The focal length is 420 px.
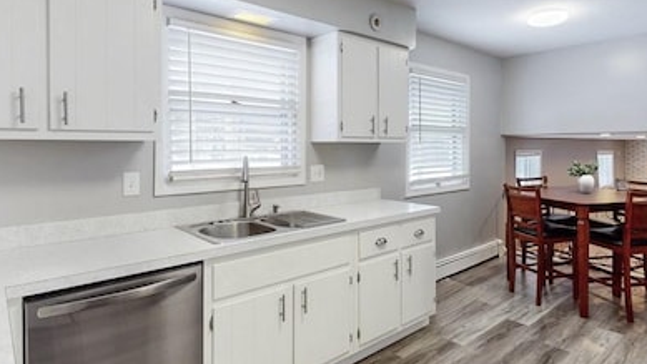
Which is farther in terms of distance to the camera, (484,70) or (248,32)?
(484,70)

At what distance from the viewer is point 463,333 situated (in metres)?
3.02

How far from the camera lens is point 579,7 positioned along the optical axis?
9.90 feet

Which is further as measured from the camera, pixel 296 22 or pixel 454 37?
pixel 454 37

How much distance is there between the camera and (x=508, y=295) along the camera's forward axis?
366cm

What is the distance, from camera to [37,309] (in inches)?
61.3

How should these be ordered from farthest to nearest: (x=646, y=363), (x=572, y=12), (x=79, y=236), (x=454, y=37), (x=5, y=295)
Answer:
(x=454, y=37)
(x=572, y=12)
(x=646, y=363)
(x=79, y=236)
(x=5, y=295)

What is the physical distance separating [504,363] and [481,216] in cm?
222

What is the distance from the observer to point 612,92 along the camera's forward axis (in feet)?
12.8

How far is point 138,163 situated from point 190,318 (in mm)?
865

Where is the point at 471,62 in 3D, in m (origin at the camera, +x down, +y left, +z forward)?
(-1.32, -1.63, 4.42)

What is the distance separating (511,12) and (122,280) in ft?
10.5

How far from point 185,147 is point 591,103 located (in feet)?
12.9

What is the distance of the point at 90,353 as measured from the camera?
5.49ft

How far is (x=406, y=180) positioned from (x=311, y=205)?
3.82 feet

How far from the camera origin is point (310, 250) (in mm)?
2299

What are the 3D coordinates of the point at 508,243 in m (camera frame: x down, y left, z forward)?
(0.56, -1.73, 3.87)

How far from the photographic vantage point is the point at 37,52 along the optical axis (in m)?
1.73

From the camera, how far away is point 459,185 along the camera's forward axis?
4.34 meters

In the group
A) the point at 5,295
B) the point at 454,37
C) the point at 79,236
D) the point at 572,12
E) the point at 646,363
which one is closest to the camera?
the point at 5,295

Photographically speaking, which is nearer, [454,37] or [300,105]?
[300,105]

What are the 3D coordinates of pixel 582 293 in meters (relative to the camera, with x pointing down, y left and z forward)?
(0.84, -1.98, 3.16)

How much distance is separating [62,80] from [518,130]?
176 inches
